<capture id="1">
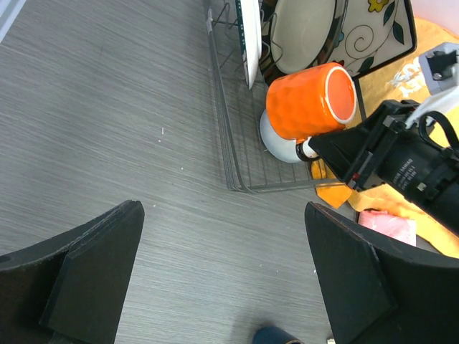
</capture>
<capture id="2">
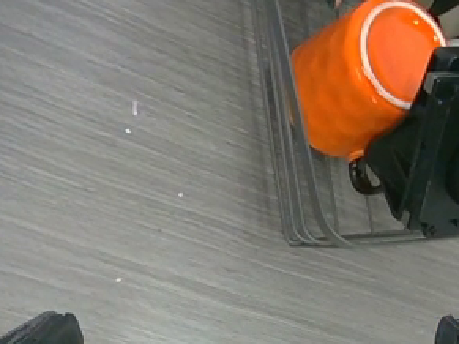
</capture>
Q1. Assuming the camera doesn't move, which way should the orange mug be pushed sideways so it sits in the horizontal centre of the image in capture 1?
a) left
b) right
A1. a) left

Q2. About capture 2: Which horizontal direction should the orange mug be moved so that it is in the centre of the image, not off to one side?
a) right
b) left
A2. b) left

